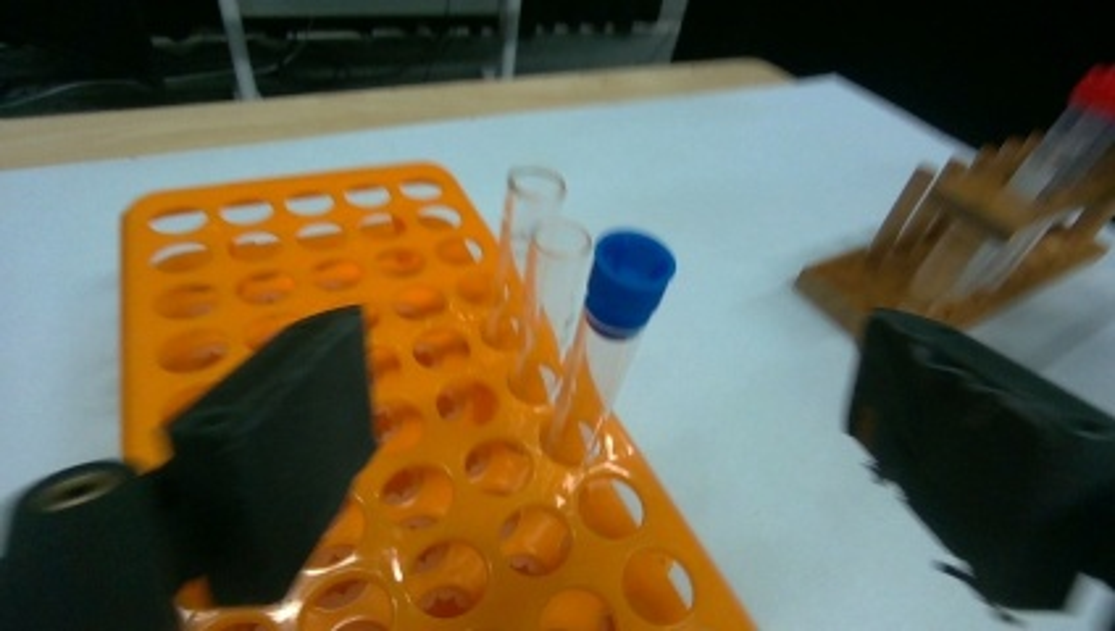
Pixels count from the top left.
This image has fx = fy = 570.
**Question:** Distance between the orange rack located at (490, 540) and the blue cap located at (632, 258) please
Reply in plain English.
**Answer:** Approximately 7.7 centimetres.

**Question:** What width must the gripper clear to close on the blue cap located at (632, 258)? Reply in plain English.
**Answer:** About 1.5 centimetres.

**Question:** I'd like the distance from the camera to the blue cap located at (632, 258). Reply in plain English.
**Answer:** It's 11.4 centimetres away.

